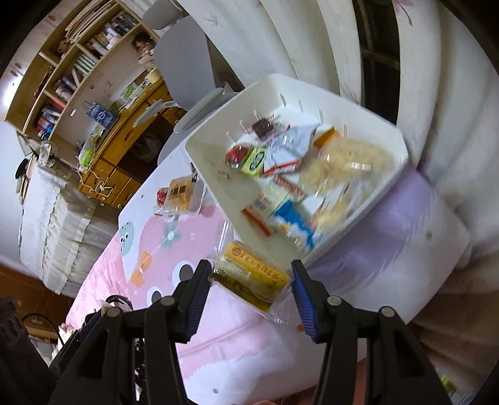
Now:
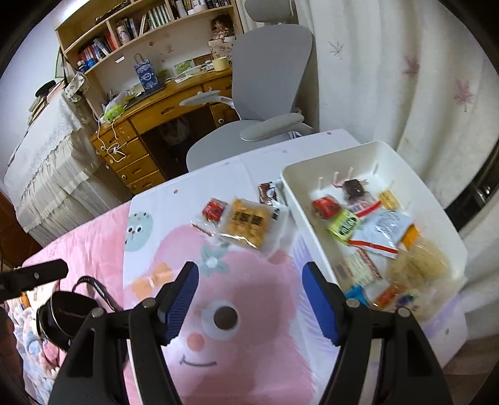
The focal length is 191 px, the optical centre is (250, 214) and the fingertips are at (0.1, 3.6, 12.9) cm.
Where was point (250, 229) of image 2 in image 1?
[181, 198]
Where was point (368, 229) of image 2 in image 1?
[269, 154]
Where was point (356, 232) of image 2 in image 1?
[265, 162]
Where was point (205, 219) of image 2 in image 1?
[159, 205]
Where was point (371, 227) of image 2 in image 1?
[270, 151]
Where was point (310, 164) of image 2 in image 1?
[210, 126]
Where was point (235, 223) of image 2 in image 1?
[172, 198]
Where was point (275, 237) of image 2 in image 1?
[200, 196]
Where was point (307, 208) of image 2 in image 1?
[223, 162]
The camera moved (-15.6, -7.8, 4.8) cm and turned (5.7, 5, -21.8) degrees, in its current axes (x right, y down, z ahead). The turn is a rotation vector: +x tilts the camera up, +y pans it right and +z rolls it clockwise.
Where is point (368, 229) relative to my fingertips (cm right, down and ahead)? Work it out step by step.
Same point in image 1: (269, 154)
Lens distortion: too large to triangulate
Estimated depth ≈ 26.2 cm
Right of the camera ≈ 19.0 cm
Down from the camera ≈ 2.4 cm
Offset = (right, down, depth) − fingertips = (19.0, 2.4, 26.2) − (0.1, 3.6, 12.9) = (18.9, -1.2, 13.3) cm
Between the fingers? no
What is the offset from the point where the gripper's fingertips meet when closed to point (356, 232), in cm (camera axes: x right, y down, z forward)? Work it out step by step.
Same point in image 1: (265, 162)
Lens distortion: too large to triangulate
Estimated depth ≈ 28.5 cm
Right of the camera ≈ 18.0 cm
Down from the camera ≈ 3.0 cm
Offset = (right, down, depth) − fingertips = (18.0, 3.0, 28.5) − (0.1, 3.6, 12.9) = (17.9, -0.6, 15.6) cm
Between the fingers? no
